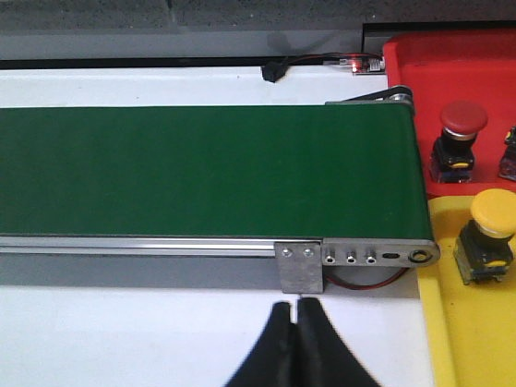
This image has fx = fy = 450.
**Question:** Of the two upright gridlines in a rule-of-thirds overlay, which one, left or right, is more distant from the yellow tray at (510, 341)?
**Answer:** left

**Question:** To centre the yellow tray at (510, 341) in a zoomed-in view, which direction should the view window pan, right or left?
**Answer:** right

